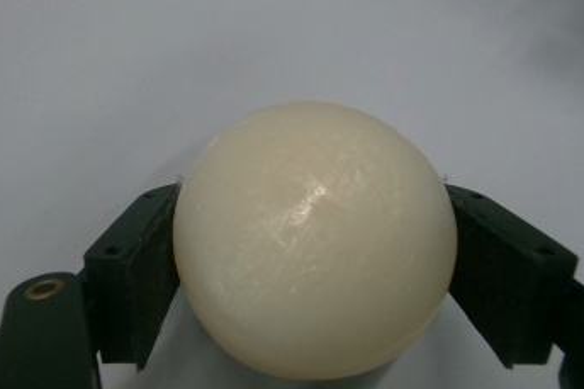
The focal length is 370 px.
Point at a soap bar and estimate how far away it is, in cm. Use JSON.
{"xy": [314, 223], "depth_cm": 6.8}
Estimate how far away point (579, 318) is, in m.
0.063
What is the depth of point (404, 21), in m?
0.156
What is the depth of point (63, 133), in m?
0.127
